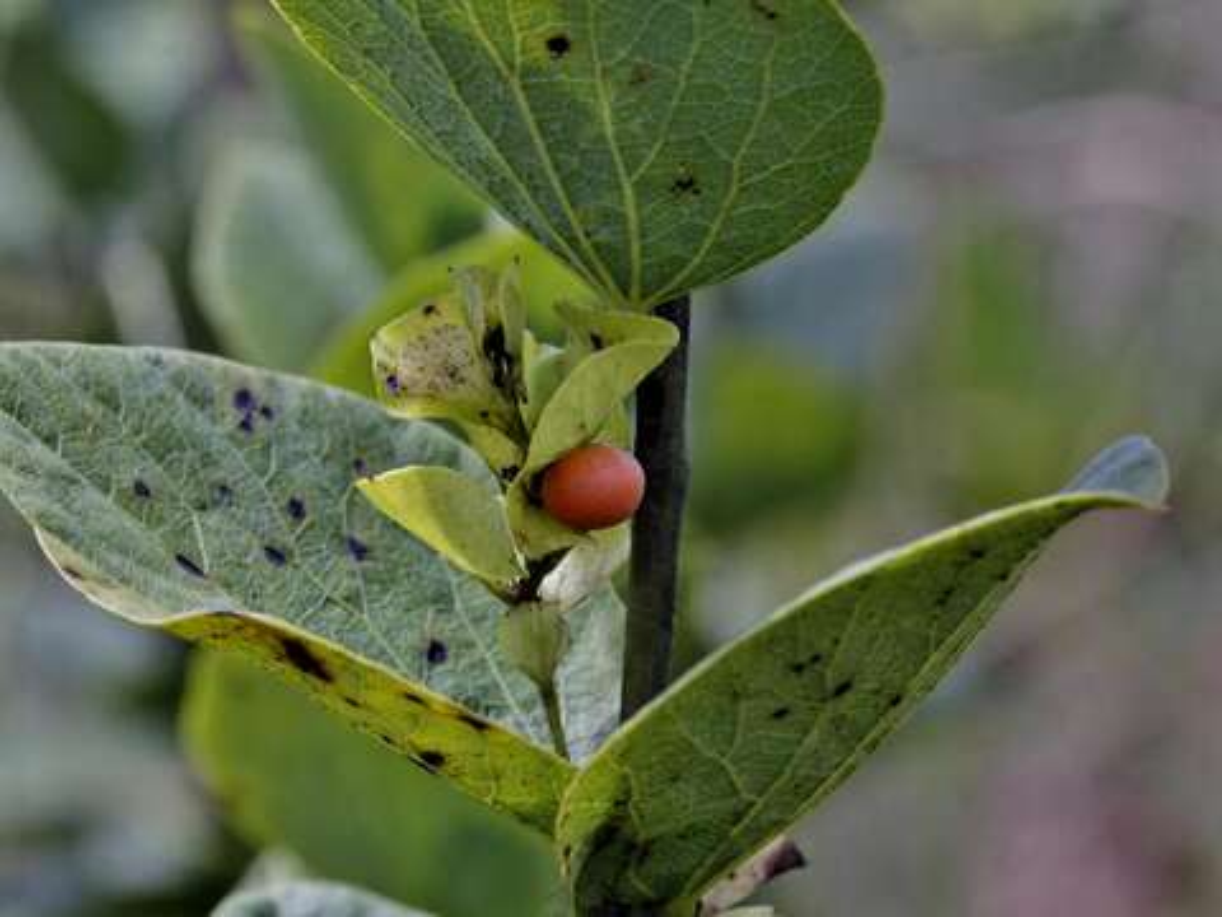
width of the dark stem near (658, 520) in scene ... 0.2 centimetres
the oval leaf near (451, 518) depth ... 20.1 centimetres
distance between the round red fruit near (594, 487) and the dark stem near (658, 520) ... 0.8 centimetres
